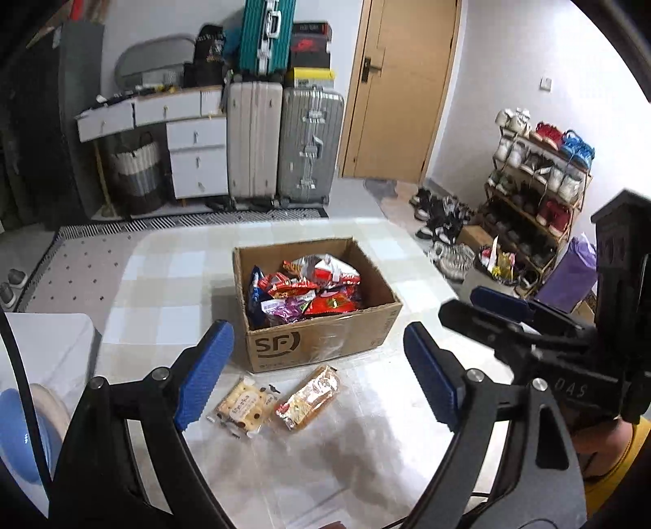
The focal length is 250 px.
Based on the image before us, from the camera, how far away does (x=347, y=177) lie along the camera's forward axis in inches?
98.84

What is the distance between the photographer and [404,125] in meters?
2.271

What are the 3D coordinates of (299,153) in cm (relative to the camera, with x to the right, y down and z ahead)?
(-15.5, -72.3, 166.3)

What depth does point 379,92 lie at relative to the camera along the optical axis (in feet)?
6.466

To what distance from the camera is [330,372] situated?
35.3cm

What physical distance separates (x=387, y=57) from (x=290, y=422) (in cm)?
261.6

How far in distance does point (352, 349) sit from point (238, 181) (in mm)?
1600

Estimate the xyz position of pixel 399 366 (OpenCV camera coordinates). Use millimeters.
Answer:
(131, 185, 376)

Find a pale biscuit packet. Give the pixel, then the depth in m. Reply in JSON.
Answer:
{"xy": [243, 408], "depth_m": 0.301}

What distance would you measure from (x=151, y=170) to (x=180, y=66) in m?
0.796

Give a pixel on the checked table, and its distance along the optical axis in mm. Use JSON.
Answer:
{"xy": [171, 285], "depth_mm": 477}

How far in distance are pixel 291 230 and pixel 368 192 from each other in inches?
69.37

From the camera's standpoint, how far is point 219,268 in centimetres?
53.9

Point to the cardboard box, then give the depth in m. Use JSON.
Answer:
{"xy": [322, 346], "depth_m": 0.342}

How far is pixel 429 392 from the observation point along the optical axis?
0.293ft

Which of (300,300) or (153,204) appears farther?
(153,204)

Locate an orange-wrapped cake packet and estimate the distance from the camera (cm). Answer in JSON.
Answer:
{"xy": [309, 397], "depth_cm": 31.7}

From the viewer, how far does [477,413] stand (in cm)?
5.7

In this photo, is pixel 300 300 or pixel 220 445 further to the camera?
pixel 300 300

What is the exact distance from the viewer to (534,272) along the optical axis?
4.466ft

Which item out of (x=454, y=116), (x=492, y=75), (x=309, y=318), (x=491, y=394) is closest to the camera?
(x=491, y=394)
